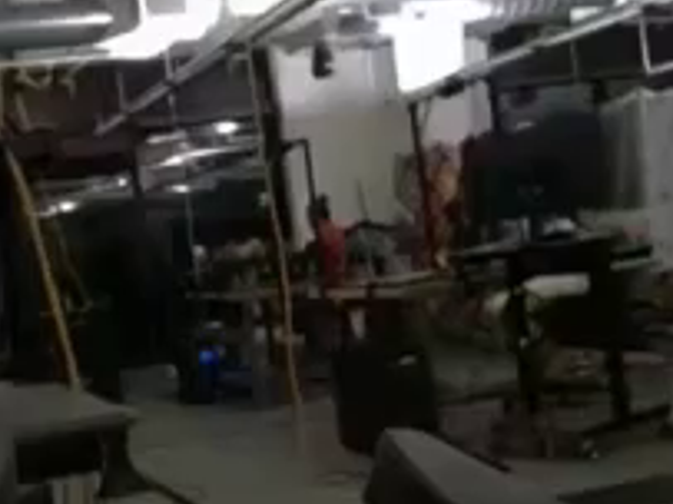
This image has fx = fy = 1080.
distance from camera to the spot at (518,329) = 5.22 meters
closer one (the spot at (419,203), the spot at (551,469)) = The spot at (551,469)
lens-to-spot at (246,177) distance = 6.02 meters
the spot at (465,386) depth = 5.40 meters
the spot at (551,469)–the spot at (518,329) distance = 0.85 meters
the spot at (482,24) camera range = 6.08 meters
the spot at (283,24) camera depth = 5.99 meters
